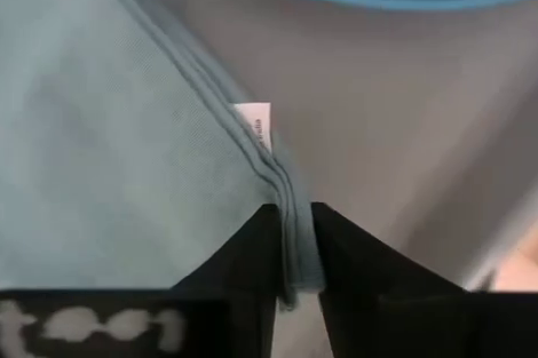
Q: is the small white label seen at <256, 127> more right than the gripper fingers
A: No
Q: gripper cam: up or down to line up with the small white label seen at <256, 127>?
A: Direction: up.
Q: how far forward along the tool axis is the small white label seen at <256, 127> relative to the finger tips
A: It's 1.5 inches.
